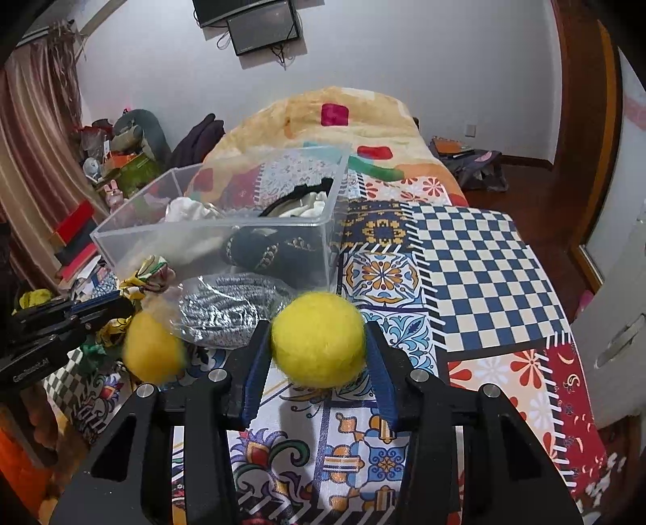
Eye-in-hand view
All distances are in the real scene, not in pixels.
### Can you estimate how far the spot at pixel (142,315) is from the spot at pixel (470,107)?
~192 cm

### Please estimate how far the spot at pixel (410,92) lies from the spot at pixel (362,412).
~170 cm

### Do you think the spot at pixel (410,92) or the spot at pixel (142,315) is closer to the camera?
The spot at pixel (142,315)

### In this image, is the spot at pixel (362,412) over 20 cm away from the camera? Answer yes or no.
No

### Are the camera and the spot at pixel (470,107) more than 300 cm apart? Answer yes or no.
No

